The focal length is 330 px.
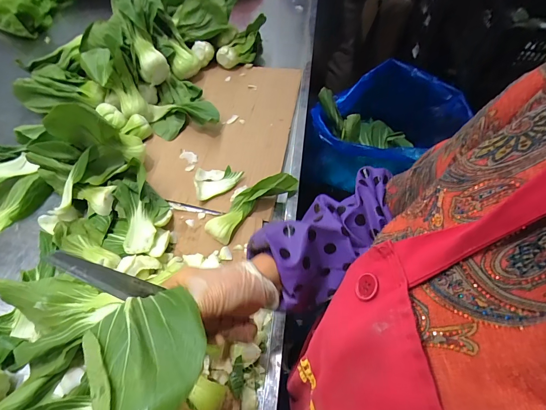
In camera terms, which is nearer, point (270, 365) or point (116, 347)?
point (116, 347)

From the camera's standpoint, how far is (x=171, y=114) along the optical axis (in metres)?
0.645

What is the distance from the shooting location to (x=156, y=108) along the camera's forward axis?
0.657 meters

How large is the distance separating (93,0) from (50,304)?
0.917m

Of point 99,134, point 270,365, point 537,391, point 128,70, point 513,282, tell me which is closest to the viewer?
point 537,391

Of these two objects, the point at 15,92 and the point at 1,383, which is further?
the point at 15,92

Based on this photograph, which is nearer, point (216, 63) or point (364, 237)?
point (364, 237)

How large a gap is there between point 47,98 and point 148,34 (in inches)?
9.73

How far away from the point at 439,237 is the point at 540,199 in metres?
0.053

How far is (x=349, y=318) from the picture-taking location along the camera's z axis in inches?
9.29

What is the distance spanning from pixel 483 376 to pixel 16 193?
0.674 m

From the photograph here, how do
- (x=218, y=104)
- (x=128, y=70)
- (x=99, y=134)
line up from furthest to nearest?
(x=218, y=104)
(x=128, y=70)
(x=99, y=134)

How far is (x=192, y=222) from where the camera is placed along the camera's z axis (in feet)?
1.802

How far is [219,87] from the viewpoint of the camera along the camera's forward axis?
0.729m

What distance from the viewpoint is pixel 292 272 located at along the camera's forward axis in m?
0.314

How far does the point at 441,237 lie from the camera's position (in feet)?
0.696

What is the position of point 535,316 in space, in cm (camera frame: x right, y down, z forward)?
(12.8, 5.5, 17.0)

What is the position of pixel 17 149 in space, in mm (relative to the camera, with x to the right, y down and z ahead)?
(-474, -103, 570)

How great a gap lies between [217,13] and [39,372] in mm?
732

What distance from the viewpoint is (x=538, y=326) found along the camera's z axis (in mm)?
163

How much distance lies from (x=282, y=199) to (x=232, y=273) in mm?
321

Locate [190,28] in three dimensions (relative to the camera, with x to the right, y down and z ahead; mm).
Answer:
(-188, -400, 725)

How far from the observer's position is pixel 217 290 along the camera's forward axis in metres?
0.290
